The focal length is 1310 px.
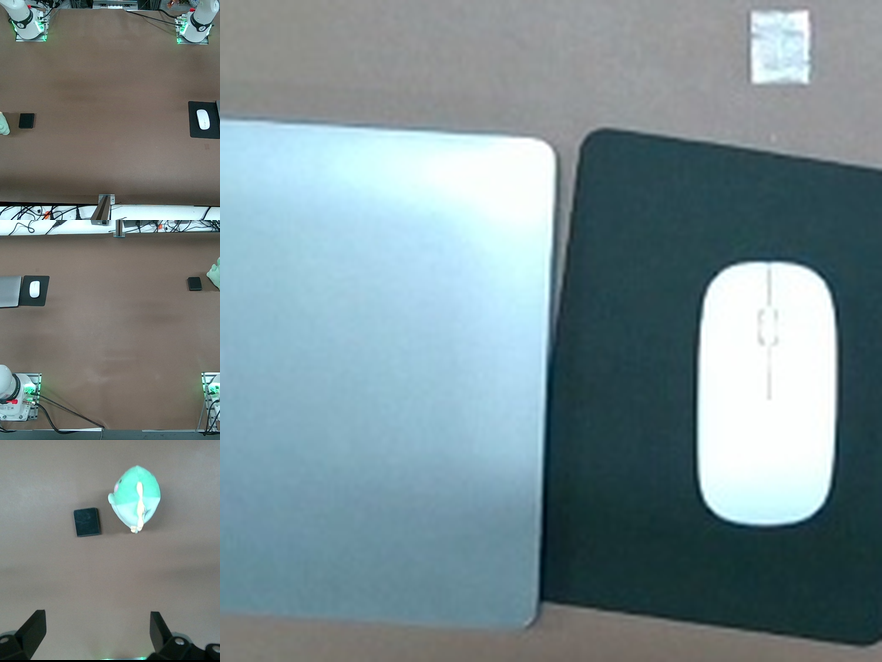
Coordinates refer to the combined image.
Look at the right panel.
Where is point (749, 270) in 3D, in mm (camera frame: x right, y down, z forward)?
(85, -25, 549)

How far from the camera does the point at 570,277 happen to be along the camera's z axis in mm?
559

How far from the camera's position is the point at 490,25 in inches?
21.82

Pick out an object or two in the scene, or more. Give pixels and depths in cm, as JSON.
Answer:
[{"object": "mouse", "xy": [769, 391], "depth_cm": 55.3}]

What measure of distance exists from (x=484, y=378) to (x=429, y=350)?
0.025 m

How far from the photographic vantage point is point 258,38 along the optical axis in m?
0.566

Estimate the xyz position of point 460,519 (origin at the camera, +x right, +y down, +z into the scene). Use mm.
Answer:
(-38, 81, 566)

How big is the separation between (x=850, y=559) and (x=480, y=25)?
0.276m

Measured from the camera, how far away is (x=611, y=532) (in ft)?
1.857

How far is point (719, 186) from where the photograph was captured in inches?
21.59

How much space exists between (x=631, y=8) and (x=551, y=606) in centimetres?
25.8

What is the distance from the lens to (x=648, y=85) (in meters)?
0.549

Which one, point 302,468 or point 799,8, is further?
point 302,468

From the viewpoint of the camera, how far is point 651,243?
55.4 centimetres

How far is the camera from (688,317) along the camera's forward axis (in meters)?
0.555

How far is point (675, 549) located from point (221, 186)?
0.245 metres
